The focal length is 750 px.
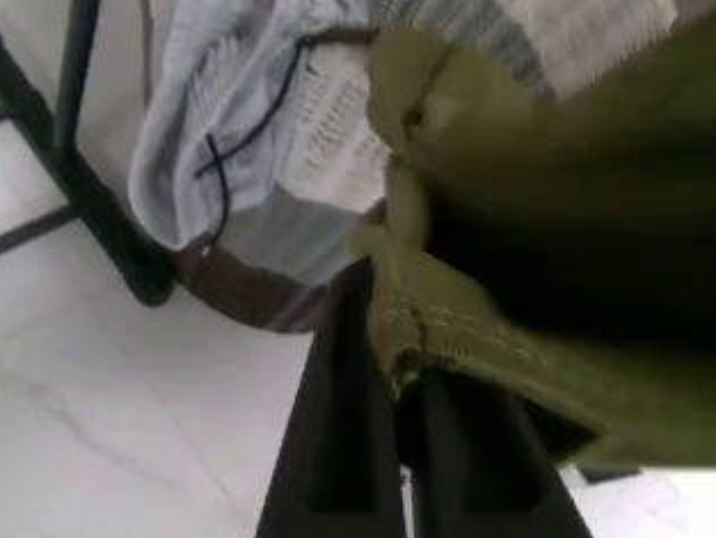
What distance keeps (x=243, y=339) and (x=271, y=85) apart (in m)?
0.449

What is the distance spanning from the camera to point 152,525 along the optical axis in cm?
73.3

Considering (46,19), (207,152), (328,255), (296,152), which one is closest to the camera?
(207,152)

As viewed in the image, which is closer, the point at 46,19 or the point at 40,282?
the point at 40,282

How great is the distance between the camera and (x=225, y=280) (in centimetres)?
77.6

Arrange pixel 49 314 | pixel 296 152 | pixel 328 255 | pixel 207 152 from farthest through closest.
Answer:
pixel 49 314 > pixel 328 255 > pixel 296 152 > pixel 207 152

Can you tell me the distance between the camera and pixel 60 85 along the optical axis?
0.717m

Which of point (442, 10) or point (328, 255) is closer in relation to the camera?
point (328, 255)

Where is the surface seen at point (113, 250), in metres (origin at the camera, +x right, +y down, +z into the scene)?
(-0.273, -0.020, 0.815)

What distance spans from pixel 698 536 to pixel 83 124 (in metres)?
0.974

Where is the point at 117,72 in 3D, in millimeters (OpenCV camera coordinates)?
(-300, -245, 919)

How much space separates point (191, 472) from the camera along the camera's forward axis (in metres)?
0.773

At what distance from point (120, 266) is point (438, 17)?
17.44 inches

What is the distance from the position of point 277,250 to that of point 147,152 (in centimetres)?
21.6

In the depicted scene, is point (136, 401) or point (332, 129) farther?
point (136, 401)

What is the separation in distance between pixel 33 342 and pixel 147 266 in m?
0.145

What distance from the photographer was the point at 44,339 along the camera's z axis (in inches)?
30.03

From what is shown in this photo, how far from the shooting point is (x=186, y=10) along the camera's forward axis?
16.78 inches

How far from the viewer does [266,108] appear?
1.580 ft

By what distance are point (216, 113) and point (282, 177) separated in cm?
11.8

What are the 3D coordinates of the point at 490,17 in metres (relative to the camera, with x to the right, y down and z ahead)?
(0.137, -0.261, 0.787)

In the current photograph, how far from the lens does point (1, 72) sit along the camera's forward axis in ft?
2.741

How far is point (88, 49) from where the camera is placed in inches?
26.50
